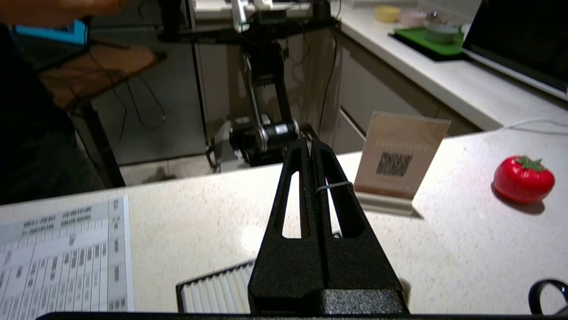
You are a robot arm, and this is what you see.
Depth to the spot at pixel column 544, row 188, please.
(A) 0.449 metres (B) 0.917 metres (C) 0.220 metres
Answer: A
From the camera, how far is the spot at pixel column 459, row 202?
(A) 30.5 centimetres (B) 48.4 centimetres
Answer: B
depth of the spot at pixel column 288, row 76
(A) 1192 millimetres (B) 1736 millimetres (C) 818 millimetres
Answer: B
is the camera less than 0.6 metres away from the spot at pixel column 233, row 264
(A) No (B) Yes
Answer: B
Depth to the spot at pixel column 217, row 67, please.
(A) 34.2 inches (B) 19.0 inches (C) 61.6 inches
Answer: C
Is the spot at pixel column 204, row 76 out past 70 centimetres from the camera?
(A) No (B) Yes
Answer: B
